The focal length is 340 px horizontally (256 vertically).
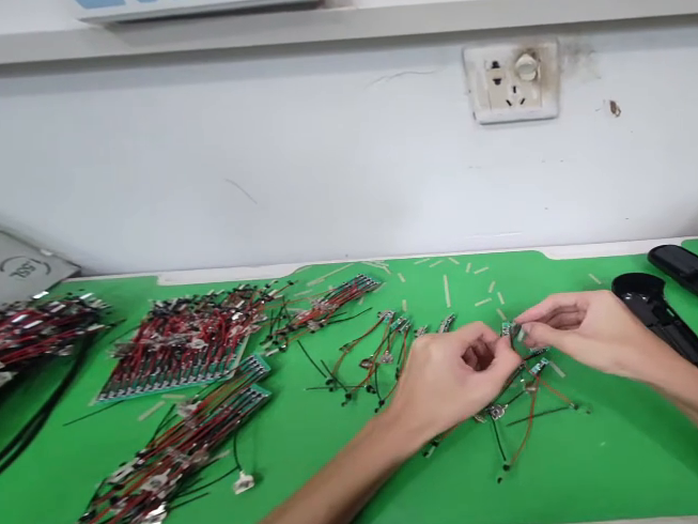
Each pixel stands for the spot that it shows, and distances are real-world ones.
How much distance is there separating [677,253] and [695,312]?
0.099m

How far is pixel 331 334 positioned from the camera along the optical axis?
0.432 meters

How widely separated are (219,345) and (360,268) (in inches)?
7.25

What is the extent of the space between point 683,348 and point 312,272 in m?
0.475

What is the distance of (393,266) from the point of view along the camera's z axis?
49.6 cm

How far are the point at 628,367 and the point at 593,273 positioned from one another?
0.726ft

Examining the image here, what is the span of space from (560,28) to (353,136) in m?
0.242

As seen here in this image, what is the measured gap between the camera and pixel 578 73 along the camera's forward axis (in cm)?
26.0

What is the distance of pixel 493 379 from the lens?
240mm

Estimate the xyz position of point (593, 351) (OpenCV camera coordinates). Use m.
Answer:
(0.163, 0.089, 0.200)

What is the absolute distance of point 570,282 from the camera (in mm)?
359

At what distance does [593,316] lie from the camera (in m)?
0.215

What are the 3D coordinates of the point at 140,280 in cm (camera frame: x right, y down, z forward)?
(-27.1, 3.5, 67.3)

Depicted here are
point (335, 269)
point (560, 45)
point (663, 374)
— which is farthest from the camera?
point (335, 269)

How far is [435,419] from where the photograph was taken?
247 millimetres

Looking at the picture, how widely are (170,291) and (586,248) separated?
1.876 ft

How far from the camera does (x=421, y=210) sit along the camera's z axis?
17.74 inches

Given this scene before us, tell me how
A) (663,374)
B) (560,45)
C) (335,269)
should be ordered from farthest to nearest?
(335,269) → (560,45) → (663,374)

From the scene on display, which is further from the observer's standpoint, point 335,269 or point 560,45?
point 335,269

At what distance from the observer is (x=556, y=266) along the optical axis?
384 mm

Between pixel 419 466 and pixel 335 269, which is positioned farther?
pixel 335 269

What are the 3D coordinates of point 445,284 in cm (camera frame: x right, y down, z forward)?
(11.4, 3.9, 43.0)
